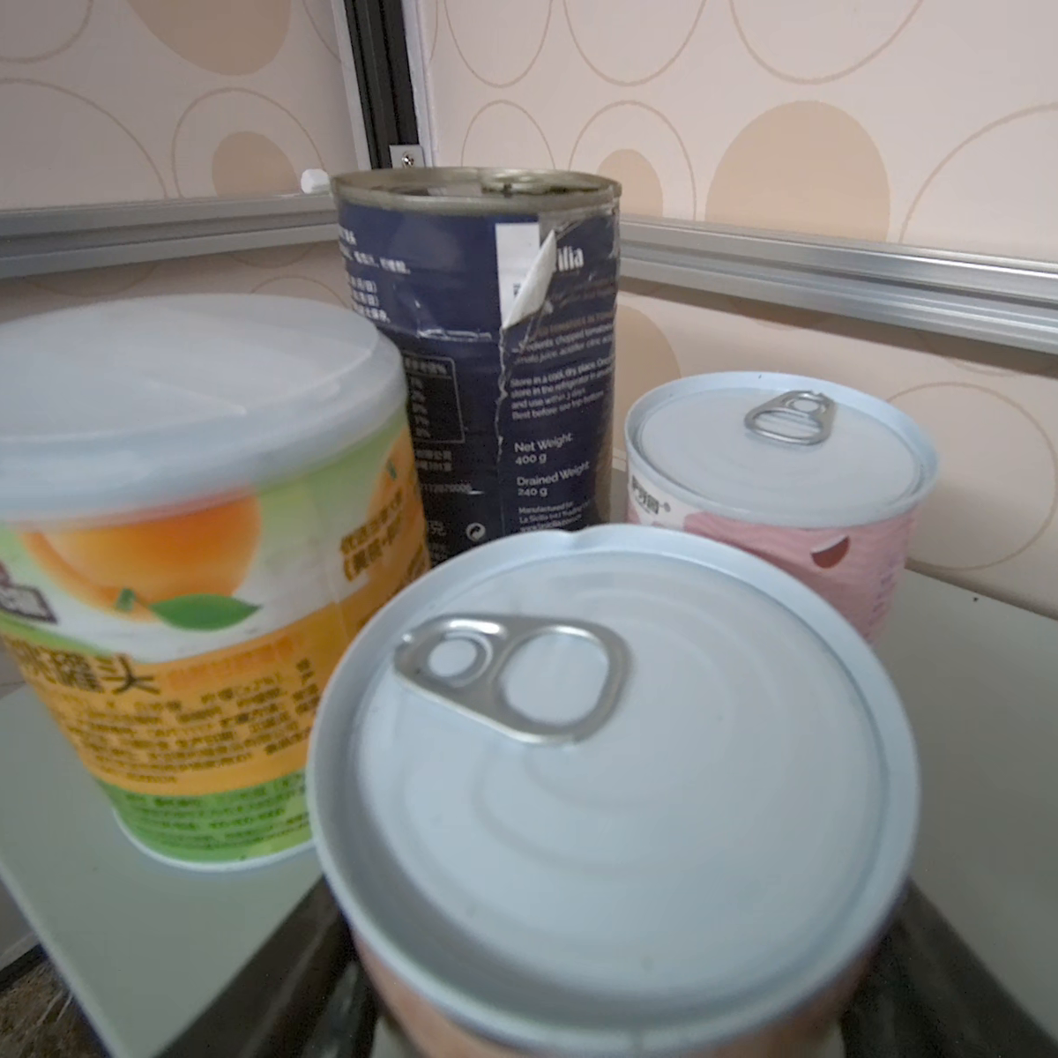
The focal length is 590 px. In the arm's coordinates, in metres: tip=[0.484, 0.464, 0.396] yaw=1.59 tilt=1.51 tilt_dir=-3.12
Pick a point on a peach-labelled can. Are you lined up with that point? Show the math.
Peach-labelled can: pixel (617, 787)
Spot straight below the gripper: (605, 859)
Gap right in the image ≈ 0.001 m
Gap up in the image ≈ -0.012 m (measured in the arm's xy plane; from this camera angle, the point appears above the landing spot)
Image right, in the arm's axes = (cos(yaw), sin(yaw)) = (cos(1.59), sin(1.59)) = (-0.019, 1.000)
Image up, in the arm's axes = (-sin(yaw), cos(yaw)) = (-1.000, -0.019)
Move = gap right × image right + gap up × image up = 0.001 × (-0.019, 1.000) + (-0.012) × (-1.000, -0.019) = (0.012, 0.001) m
New position = tip + move = (0.484, 0.464) + (0.012, 0.001) = (0.496, 0.465) m
Length of the move = √(0.012² + 0.001²) = 0.012 m
Lined up (within 0.02 m)? 0.012 < 0.02, so yes
